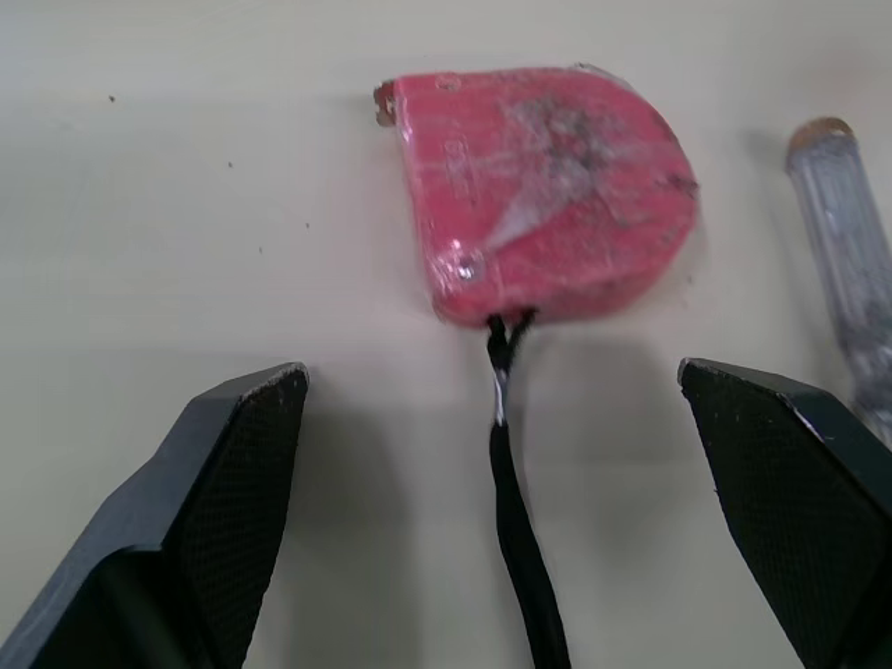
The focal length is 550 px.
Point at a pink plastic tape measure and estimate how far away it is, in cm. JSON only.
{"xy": [544, 188], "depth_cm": 10.3}
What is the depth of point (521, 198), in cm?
10.2
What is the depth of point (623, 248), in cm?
10.1
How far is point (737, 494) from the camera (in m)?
0.084
